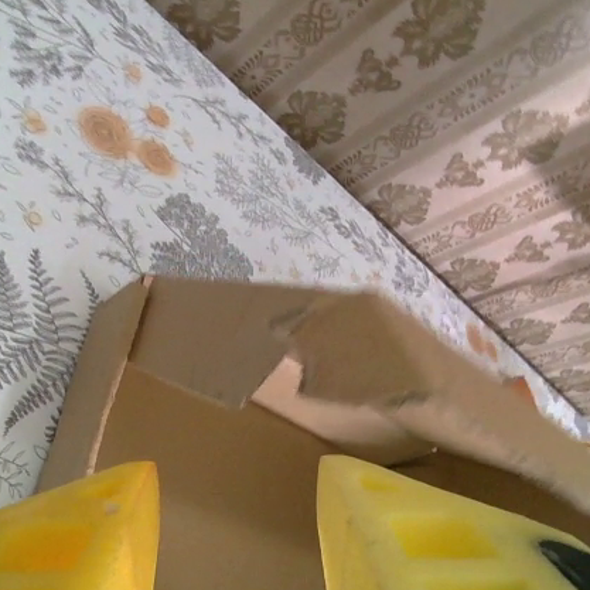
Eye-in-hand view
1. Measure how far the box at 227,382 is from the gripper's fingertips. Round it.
approx. 9cm
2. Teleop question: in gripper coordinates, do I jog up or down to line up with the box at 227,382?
down
